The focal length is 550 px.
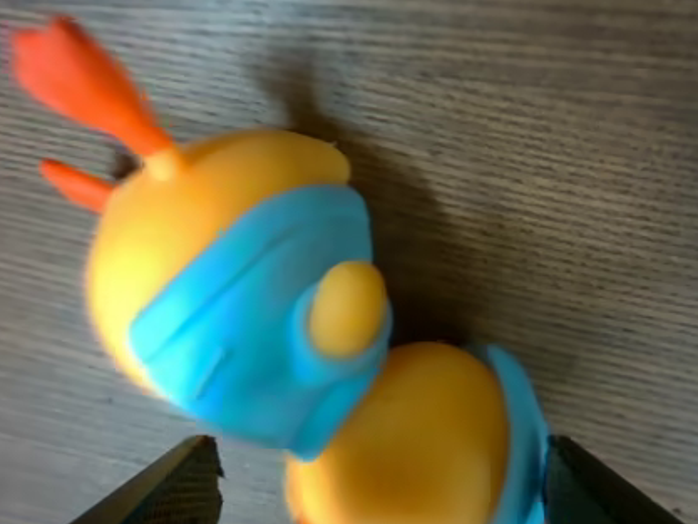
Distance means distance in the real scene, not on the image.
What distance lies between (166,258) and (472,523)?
0.07 metres

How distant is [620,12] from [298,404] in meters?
0.09

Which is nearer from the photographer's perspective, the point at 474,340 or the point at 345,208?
the point at 345,208

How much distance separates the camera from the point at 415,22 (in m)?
0.11

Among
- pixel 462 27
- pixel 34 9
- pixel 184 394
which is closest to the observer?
pixel 184 394

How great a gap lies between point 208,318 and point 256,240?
0.55 inches

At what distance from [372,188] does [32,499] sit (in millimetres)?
172

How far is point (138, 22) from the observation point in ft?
0.39

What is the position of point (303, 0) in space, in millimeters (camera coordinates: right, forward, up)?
(-9, 110, 52)

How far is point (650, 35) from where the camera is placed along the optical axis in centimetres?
9.7

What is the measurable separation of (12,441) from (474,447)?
6.45 inches

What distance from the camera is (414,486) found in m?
0.09

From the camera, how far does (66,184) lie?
12.0cm

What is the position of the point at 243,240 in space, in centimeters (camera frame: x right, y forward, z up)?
(-1.6, 8.6, 0.3)

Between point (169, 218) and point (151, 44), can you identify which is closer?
point (169, 218)

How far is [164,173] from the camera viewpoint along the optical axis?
90 mm

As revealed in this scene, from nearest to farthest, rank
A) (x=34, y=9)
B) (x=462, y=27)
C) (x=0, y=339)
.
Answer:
(x=462, y=27) < (x=34, y=9) < (x=0, y=339)

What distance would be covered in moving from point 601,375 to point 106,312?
10.7cm

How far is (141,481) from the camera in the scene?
0.250ft

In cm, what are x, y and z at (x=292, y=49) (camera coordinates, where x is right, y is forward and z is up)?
(-1.2, 11.4, 4.4)

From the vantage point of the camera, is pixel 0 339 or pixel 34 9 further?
pixel 0 339

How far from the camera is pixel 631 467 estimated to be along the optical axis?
0.13m

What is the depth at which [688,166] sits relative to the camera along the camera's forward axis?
0.339 ft
